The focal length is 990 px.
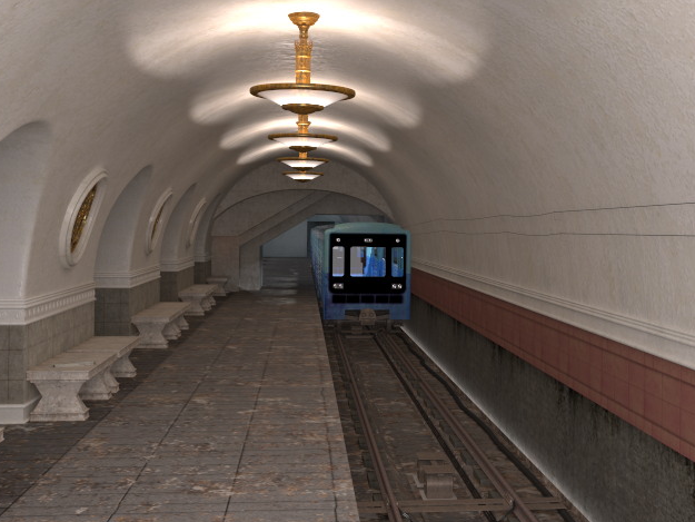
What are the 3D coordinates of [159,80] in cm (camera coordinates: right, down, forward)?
(-199, -192, 1063)

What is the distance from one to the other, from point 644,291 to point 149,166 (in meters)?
8.77

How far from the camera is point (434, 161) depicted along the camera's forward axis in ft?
53.0

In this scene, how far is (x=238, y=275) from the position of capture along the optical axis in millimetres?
30320

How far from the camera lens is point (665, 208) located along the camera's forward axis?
23.6ft

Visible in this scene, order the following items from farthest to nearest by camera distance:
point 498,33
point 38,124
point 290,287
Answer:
point 290,287
point 38,124
point 498,33

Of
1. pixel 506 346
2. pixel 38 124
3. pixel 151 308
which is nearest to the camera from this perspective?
pixel 38 124

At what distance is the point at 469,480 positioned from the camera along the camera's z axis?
11985mm

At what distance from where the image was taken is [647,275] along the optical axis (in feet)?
26.0

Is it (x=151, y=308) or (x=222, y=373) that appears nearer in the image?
(x=222, y=373)

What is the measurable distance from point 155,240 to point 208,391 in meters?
6.54

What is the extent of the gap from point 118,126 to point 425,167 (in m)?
7.46

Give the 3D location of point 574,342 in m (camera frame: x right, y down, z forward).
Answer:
(2.39, 0.86, 10.28)

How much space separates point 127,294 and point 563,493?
8040 millimetres

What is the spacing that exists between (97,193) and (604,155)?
6499mm

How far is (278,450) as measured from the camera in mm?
8863

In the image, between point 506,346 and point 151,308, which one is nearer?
point 506,346

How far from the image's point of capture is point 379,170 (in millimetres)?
23934

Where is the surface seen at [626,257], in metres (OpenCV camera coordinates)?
(2.42, -0.03, 8.39)

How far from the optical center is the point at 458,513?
1084 cm

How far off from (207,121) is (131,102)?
4.52 m

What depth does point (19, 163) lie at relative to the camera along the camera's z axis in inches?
375

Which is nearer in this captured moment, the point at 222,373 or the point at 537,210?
the point at 537,210
